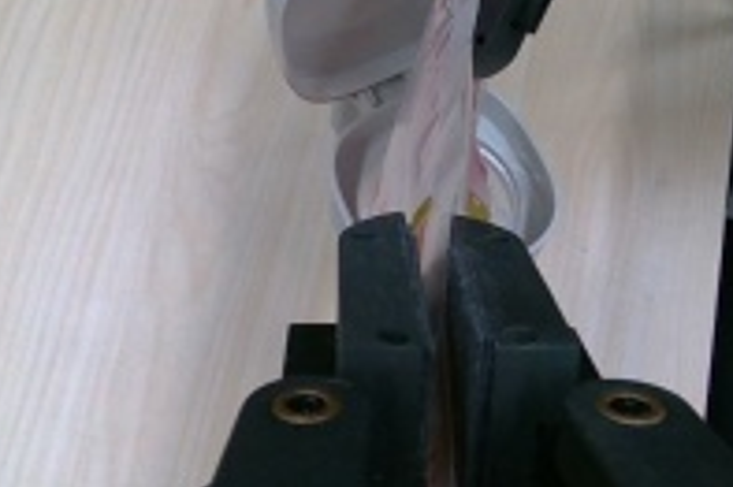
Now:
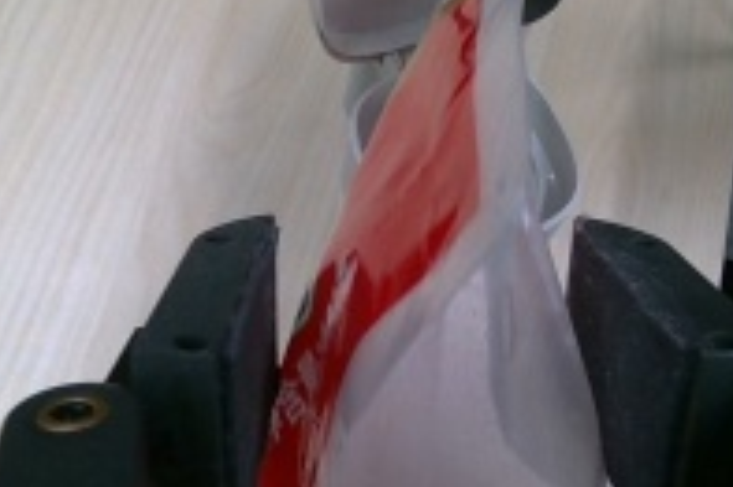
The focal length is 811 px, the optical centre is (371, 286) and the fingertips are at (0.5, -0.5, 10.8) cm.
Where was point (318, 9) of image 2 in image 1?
[283, 64]
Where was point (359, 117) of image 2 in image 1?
[336, 158]
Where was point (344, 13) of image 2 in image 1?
[313, 58]
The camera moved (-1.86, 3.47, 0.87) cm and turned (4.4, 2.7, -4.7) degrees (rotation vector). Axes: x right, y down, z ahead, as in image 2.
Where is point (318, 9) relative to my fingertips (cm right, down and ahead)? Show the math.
Same point in image 1: (283, 64)
Lens distortion: small
With the camera's turn undone = (283, 64) rotated by (-4.4, -2.7, 4.7) degrees = (262, 121)
Disparity in y = 121 - 9 = 112 px
Pixels from centre = 121 - 286 = -165 px
Depth = (focal length * move down - pixels from centre * move ahead) / disparity = (811 * 3.47 - (-165) * 0.87) / 112 = (2814.17 - (-143.55)) / 112 = 2957.72 / 112 = 26.4 cm
Right of the camera = (x - centre x) * depth / focal length = (318 - 371) * 26.4 / 811 = -1.7 cm
Down from the camera = (y - centre y) * depth / focal length = (9 - 286) * 26.4 / 811 = -9.0 cm
Offset = (right, down, depth) - fingertips = (-1.7, -9.0, 26.4) - (0.5, -0.5, 10.8) = (-2.2, -8.5, 15.6) cm
Would closing now pinch that exact spot? no
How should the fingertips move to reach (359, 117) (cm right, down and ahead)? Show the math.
Same point in image 1: (336, 158)
Lens distortion: small
With the camera's turn undone = (336, 158) rotated by (-4.4, -2.7, 4.7) degrees = (306, 217)
Disparity in y = 217 - 117 = 100 px
Pixels from centre = 217 - 286 = -69 px
Depth = (focal length * move down - pixels from centre * move ahead) / disparity = (811 * 3.47 - (-69) * 0.87) / 100 = (2814.17 - (-60.03)) / 100 = 2874.2 / 100 = 28.7 cm
Right of the camera = (x - centre x) * depth / focal length = (359 - 371) * 28.7 / 811 = -0.4 cm
Down from the camera = (y - centre y) * depth / focal length = (117 - 286) * 28.7 / 811 = -6.0 cm
Offset = (right, down, depth) - fingertips = (-0.4, -6.0, 28.7) - (0.5, -0.5, 10.8) = (-0.9, -5.5, 17.9) cm
Would closing now pinch that exact spot? no
